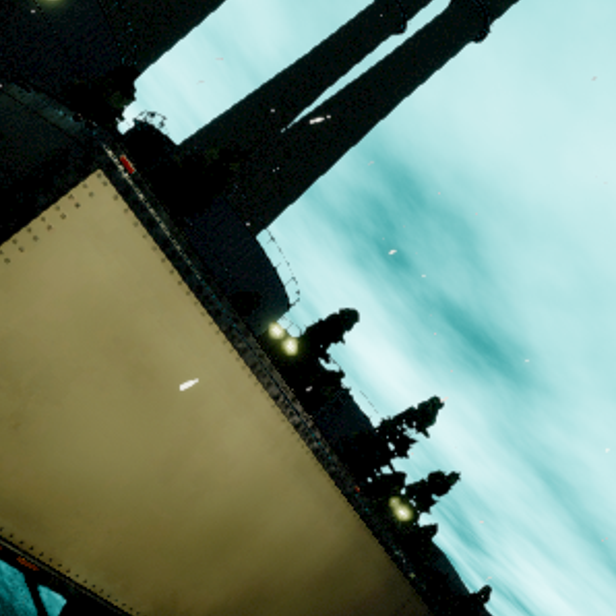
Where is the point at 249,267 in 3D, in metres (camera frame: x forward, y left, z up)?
(48.51, 4.27, 2.51)

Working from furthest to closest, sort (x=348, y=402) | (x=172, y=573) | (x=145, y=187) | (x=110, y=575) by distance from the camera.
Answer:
1. (x=348, y=402)
2. (x=172, y=573)
3. (x=110, y=575)
4. (x=145, y=187)

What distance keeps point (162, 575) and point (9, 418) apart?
2.49m

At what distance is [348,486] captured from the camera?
7.45m

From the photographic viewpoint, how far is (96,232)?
4.83 meters

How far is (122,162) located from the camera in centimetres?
478

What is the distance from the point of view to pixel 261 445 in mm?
6471

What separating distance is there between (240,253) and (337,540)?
41.0 m

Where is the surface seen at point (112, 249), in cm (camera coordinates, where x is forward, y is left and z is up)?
(493, 142, 39)

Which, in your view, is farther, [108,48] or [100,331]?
[108,48]

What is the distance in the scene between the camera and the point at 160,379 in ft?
18.2

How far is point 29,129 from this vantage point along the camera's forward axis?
5318mm

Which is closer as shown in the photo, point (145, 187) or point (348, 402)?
point (145, 187)

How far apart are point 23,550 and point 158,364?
6.48 feet

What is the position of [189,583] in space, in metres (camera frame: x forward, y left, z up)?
(6.65, 1.27, -2.94)

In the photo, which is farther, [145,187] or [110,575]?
[110,575]

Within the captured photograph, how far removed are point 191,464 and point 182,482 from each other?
8.2 inches

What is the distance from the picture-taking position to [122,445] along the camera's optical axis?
18.3ft

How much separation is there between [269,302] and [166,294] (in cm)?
4611

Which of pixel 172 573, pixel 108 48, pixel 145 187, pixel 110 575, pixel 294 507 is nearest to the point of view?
pixel 145 187

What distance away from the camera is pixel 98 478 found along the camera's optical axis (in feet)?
18.3

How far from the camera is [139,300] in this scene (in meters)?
5.19

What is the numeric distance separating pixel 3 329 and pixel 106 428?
4.00ft
